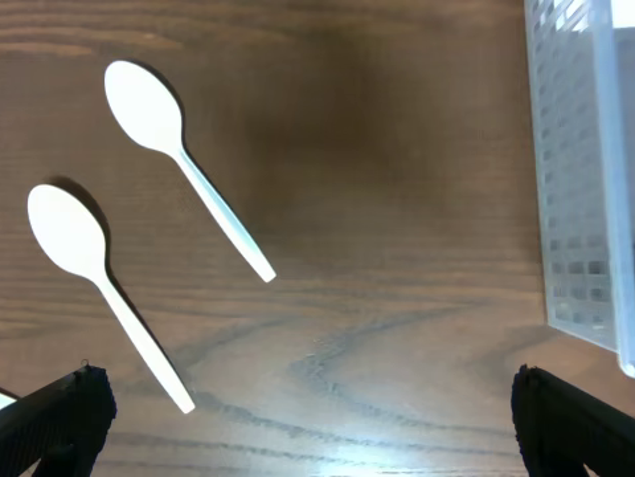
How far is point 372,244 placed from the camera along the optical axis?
27.5cm

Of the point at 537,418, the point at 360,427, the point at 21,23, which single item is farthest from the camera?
the point at 21,23

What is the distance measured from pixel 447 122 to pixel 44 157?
10.53 inches

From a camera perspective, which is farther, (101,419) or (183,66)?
(183,66)

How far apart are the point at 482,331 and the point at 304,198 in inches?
5.49

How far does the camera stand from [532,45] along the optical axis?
0.274 m

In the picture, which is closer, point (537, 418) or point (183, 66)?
point (537, 418)

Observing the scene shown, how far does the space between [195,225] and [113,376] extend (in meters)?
0.109

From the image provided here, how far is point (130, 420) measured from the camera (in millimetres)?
268

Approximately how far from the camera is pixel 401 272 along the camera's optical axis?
0.896 ft

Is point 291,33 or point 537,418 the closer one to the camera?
point 537,418

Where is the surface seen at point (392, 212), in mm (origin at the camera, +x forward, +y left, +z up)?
(276, -47, 16)

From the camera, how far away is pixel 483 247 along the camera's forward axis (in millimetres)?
274

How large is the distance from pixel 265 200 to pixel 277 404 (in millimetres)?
129

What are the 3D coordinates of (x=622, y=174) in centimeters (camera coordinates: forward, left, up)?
(19.1, -13.4, 2.8)

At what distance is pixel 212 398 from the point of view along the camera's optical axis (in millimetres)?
269

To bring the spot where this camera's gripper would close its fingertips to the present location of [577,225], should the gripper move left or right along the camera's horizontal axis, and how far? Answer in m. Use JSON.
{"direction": "right", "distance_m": 0.137}

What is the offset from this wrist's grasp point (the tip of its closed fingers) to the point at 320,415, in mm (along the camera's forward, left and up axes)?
(172, -5, -76)

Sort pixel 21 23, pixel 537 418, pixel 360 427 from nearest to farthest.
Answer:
pixel 537 418, pixel 360 427, pixel 21 23

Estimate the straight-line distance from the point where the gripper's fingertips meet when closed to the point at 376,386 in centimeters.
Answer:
18.7

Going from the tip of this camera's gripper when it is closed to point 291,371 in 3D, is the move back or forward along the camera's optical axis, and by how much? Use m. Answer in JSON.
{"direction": "forward", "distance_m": 0.174}

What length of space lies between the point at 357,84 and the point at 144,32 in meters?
0.148

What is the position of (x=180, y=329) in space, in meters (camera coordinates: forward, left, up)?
(0.272, 0.088, -0.058)

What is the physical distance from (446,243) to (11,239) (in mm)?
284

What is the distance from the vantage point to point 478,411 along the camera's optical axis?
0.267 meters

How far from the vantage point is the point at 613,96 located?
0.193 m

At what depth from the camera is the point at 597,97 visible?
0.640ft
